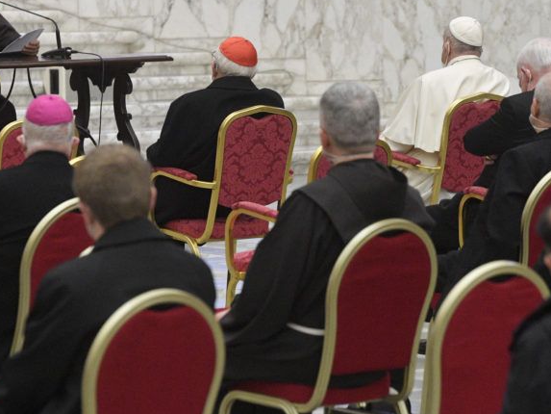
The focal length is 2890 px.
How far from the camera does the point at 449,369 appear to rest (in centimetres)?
582

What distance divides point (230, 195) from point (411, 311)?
4.48 meters

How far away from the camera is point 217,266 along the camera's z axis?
1428cm

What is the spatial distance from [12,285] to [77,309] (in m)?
2.28

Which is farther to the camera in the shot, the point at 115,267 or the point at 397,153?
the point at 397,153

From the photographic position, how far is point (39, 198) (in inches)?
299

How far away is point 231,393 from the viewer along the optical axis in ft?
23.1

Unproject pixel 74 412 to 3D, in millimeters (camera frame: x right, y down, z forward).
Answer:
(-376, 384, 5419)

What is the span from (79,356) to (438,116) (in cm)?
766

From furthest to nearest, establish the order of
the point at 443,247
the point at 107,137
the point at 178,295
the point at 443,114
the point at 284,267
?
the point at 107,137 > the point at 443,114 > the point at 443,247 > the point at 284,267 > the point at 178,295

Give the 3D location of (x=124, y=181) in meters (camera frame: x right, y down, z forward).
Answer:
(-0.30, -0.05, 5.73)

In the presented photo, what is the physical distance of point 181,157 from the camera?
11801 millimetres

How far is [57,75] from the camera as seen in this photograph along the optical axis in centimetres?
1836

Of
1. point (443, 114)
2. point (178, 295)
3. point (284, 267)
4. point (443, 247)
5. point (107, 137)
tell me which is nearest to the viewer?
point (178, 295)

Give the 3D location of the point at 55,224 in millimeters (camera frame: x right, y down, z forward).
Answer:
(-553, 45, 7266)

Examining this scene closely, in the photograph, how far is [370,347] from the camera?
23.0ft

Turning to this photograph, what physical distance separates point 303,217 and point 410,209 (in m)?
0.59

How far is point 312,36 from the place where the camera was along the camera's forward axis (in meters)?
22.1

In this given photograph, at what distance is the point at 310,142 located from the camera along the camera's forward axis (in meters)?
21.3

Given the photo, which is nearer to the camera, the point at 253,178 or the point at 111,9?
the point at 253,178

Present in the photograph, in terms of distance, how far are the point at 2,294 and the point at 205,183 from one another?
379 cm

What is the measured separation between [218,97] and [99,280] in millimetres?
6421

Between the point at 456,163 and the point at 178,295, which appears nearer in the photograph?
the point at 178,295
